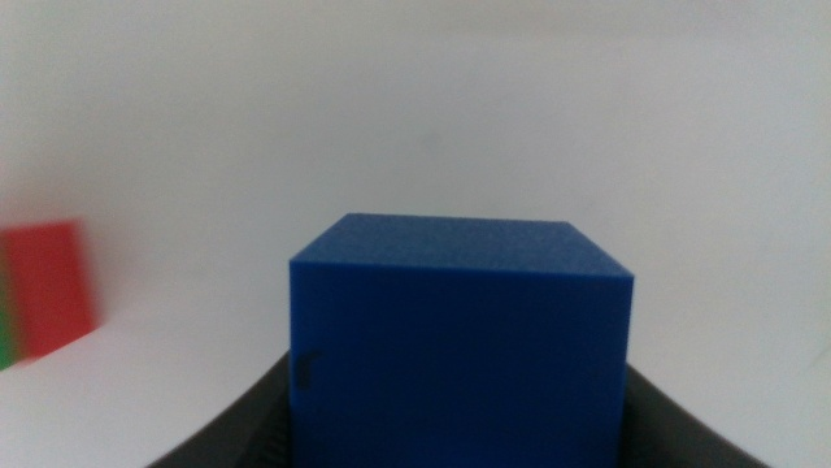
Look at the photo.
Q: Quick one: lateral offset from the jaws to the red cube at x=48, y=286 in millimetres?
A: left 151
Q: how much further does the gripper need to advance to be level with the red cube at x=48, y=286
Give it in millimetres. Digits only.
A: 109
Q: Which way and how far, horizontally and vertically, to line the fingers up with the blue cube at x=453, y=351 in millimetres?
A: right 1; up 21
